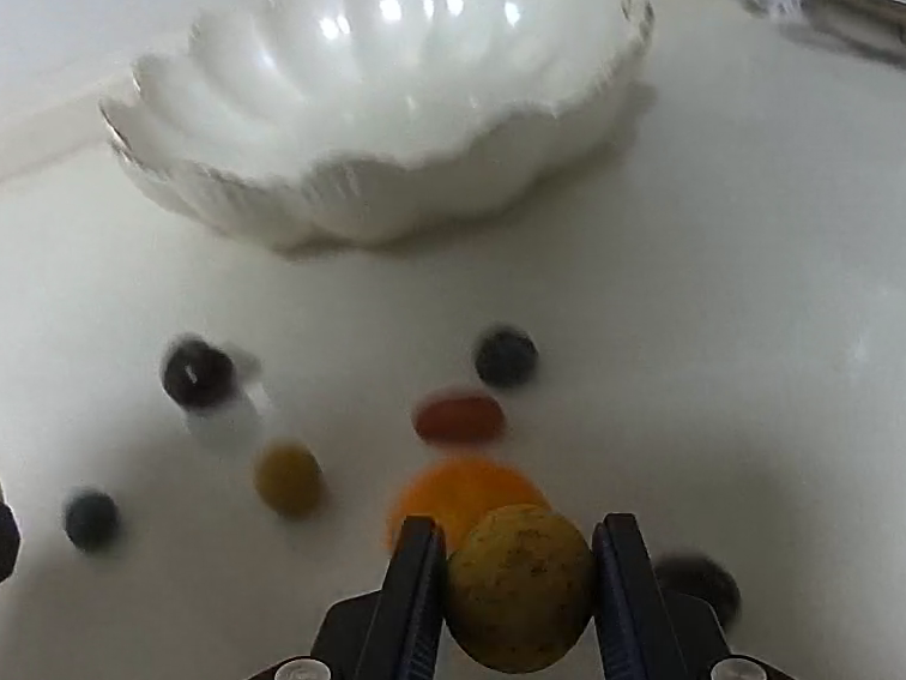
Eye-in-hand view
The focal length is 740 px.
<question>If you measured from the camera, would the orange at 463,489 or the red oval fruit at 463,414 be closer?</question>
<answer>The orange.</answer>
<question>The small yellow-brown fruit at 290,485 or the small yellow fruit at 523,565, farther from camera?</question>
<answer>The small yellow-brown fruit.</answer>
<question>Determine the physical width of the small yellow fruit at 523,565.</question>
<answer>2.3 cm.</answer>
